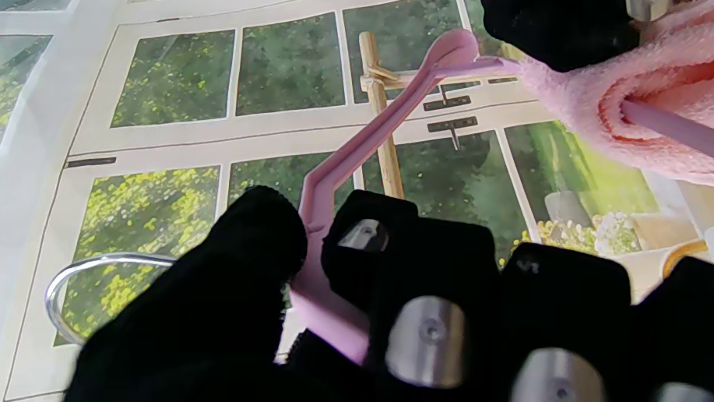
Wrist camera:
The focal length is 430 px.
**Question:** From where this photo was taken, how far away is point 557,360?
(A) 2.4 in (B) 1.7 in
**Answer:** A

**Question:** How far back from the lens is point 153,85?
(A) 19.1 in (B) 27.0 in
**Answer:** B

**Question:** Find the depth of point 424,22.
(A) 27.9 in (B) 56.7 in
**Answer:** A

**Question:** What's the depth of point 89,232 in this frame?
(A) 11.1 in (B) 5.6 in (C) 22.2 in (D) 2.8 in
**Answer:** C

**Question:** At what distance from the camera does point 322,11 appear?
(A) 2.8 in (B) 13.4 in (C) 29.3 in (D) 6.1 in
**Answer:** C

